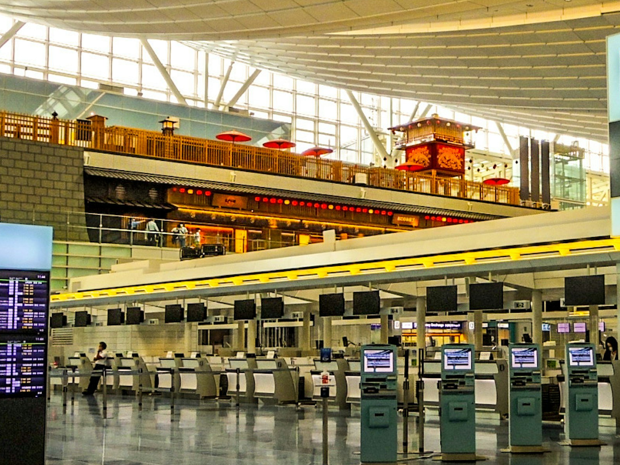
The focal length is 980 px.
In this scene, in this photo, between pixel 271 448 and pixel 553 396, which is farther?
pixel 553 396

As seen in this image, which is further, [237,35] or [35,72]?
[35,72]

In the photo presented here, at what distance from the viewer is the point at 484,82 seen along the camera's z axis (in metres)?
39.7

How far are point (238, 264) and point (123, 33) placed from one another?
1859 cm

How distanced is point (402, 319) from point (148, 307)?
27.8 ft

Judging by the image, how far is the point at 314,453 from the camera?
12.9m

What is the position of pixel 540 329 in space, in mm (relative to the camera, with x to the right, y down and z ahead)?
(4793, 2027, 20036)

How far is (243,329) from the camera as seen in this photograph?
30.1 meters

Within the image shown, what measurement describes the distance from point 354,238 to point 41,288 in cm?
1915

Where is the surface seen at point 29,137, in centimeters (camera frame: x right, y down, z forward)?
(-1010, -347, 3780)

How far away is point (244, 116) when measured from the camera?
55.1m

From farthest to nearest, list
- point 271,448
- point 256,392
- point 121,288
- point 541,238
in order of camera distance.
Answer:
point 121,288 > point 256,392 > point 541,238 > point 271,448

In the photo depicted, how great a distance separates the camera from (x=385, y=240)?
2291cm

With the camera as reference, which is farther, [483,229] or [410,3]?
[410,3]

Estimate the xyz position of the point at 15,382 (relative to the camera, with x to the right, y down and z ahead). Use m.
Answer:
(-2.35, 1.22, 8.37)

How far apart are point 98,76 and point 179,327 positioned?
2270 centimetres

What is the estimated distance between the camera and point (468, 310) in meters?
19.2

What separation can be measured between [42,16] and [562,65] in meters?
21.0

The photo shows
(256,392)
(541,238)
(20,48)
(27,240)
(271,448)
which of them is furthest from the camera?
(20,48)

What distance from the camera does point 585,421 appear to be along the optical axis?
13140 millimetres

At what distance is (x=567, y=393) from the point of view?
43.5 ft

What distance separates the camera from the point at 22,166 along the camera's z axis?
3678 centimetres

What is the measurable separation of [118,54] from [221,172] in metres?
11.7
